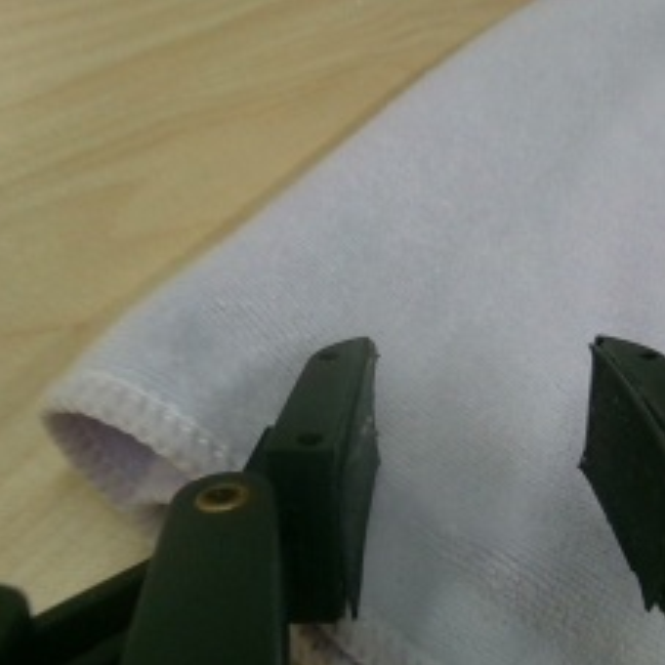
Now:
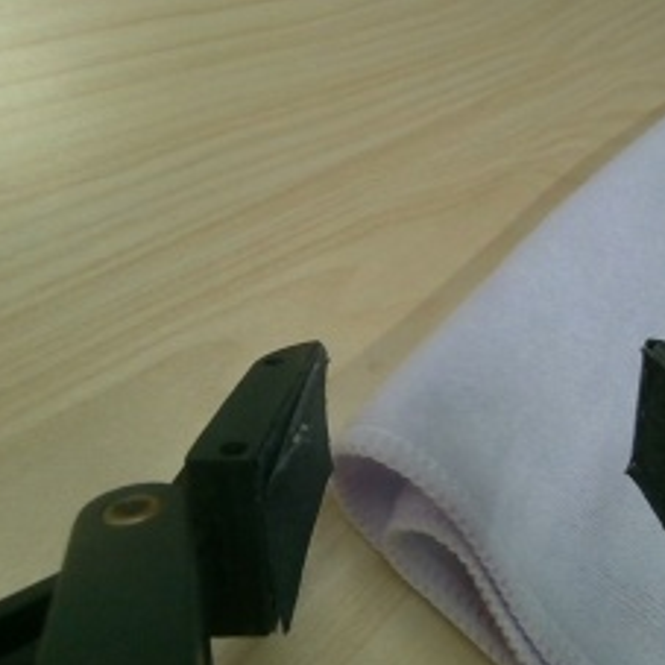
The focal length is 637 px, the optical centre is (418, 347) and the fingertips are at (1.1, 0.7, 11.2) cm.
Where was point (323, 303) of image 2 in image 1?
[92, 227]
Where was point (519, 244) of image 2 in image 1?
[350, 143]
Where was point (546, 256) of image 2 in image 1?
[373, 147]
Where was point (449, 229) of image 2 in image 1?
[270, 134]
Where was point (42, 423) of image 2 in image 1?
out of view
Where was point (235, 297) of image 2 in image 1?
out of view
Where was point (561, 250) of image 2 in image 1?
[393, 140]
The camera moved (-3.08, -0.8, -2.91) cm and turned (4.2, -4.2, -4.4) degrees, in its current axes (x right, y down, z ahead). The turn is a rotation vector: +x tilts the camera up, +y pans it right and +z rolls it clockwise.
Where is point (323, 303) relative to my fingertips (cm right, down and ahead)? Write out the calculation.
Same point in image 1: (92, 227)
Lens distortion: small
With the camera's turn undone = (92, 227) rotated by (-4.2, 4.2, 4.4) degrees = (160, 256)
Shift in x = 160 - 323 = -163 px
Pixels from centre = 160 - 418 = -258 px
Depth = (focal length * move right - pixels from centre * move ahead) / shift = (637 * (-3.08) - (-258) * (-2.91)) / (-163) = (-1961.96 - 750.78) / (-163) = -2712.74 / (-163) = 16.6 cm
Right of the camera = (x - centre x) * depth / focal length = (323 - 418) * 16.6 / 637 = -2.5 cm
Down from the camera = (y - centre y) * depth / focal length = (303 - 347) * 16.6 / 637 = -1.1 cm
From the fingertips = (right, down, depth) - fingertips = (-2.5, -1.1, 16.6) - (1.1, 0.7, 11.2) = (-3.6, -1.8, 5.4) cm
Between the fingers? no
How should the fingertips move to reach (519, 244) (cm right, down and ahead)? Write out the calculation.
Same point in image 1: (350, 143)
Lens distortion: small
With the camera's turn undone = (350, 143) rotated by (-4.2, 4.2, 4.4) degrees = (411, 191)
Shift in x = 411 - 519 = -108 px
Pixels from centre = 411 - 418 = -7 px
Depth = (focal length * move right - pixels from centre * move ahead) / shift = (637 * (-3.08) - (-7) * (-2.91)) / (-108) = (-1961.96 - 20.37) / (-108) = -1982.33 / (-108) = 18.4 cm
Right of the camera = (x - centre x) * depth / focal length = (519 - 418) * 18.4 / 637 = 2.9 cm
Down from the camera = (y - centre y) * depth / focal length = (244 - 347) * 18.4 / 637 = -3.0 cm
From the fingertips = (right, down, depth) - fingertips = (2.9, -3.0, 18.4) - (1.1, 0.7, 11.2) = (1.8, -3.7, 7.2) cm
Between the fingers? no
